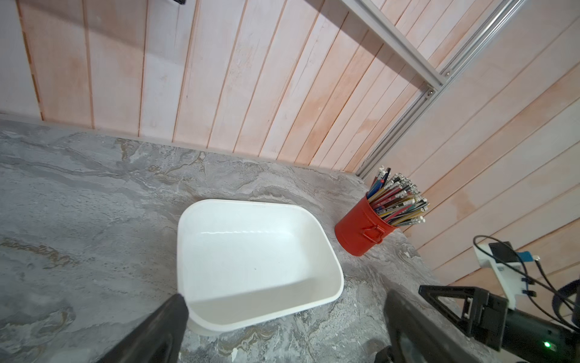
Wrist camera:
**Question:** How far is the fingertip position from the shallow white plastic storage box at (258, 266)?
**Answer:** 9.8 inches

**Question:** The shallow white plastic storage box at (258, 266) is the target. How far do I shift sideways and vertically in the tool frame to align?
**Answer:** left 1.7 inches, then down 6.7 inches

